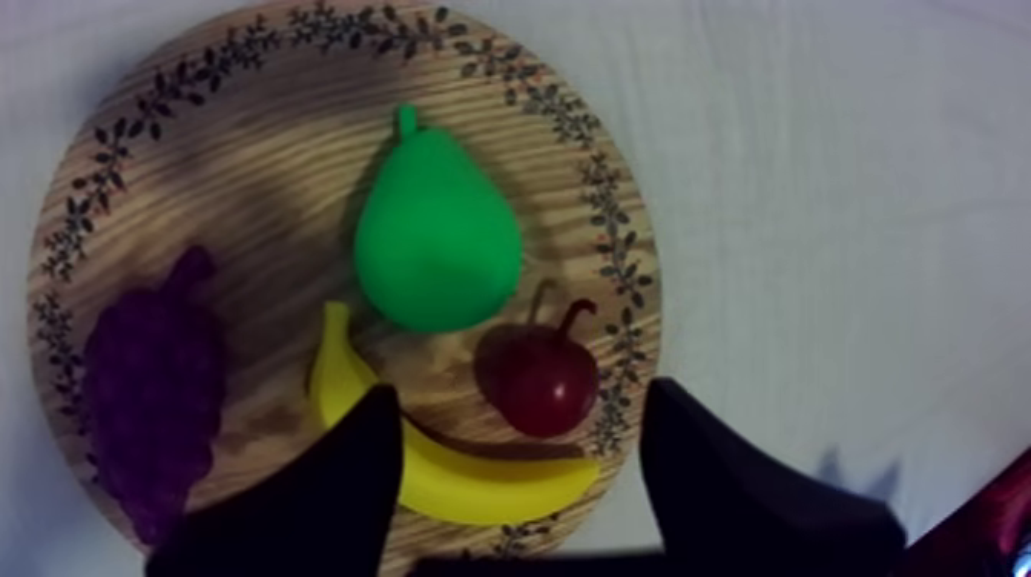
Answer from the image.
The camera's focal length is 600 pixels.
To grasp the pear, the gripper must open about 6.8 centimetres.
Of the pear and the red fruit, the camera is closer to the pear.
